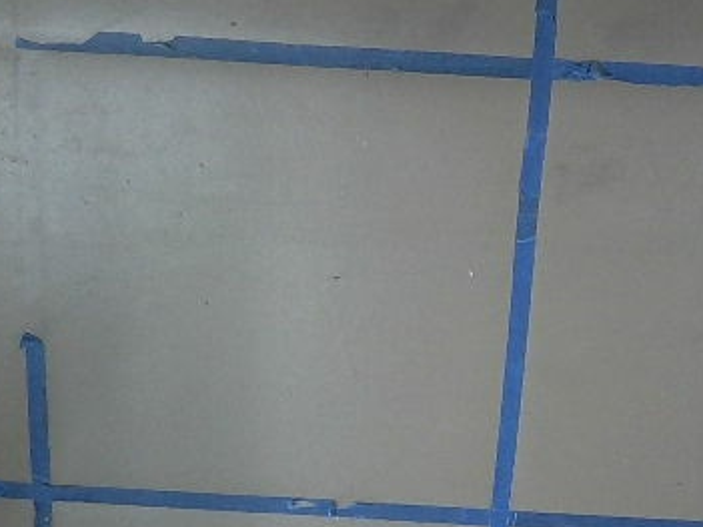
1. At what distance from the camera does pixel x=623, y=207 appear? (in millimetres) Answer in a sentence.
Pixel x=623, y=207 lies at roughly 448 mm from the camera.
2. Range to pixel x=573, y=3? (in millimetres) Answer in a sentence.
The image puts pixel x=573, y=3 at a depth of 423 mm.
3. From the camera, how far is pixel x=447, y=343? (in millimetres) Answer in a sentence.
The estimated depth of pixel x=447, y=343 from the camera is 475 mm.
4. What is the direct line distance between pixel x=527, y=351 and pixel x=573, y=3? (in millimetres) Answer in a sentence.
As the crow flies, pixel x=527, y=351 to pixel x=573, y=3 is 174 mm.
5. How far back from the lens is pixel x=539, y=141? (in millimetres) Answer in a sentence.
Looking through the camera, pixel x=539, y=141 is about 443 mm away.
